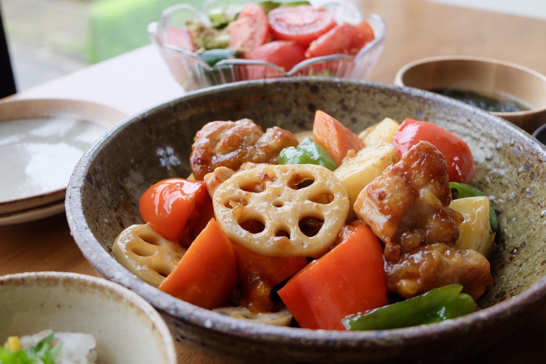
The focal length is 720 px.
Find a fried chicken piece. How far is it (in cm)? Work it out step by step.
Location: (411, 202)
Edge pixels: (388, 260), (433, 146)
Size in the image = sqrt((433 - 388)^2 + (260 - 146)^2) = 123 px
Real size: about 5.6 cm
Depth = focal length * real size / size in the image = 720 * 5.6 / 123 = 32.8 cm
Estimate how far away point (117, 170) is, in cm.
39.0
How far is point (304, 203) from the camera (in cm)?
33.8
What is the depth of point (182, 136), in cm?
43.6
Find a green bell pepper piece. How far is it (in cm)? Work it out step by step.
Location: (403, 310)
Edge pixels: (345, 328), (460, 291)
Size in the image = sqrt((460 - 345)^2 + (328 - 291)^2) = 121 px
Real size: about 5.2 cm
Depth = focal length * real size / size in the image = 720 * 5.2 / 121 = 30.9 cm
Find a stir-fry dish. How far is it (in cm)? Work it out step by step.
Location: (319, 225)
Edge pixels: (120, 233), (494, 225)
Size in the image = sqrt((494 - 120)^2 + (233 - 225)^2) = 374 px
Real size: about 17.3 cm
Depth = focal length * real size / size in the image = 720 * 17.3 / 374 = 33.3 cm
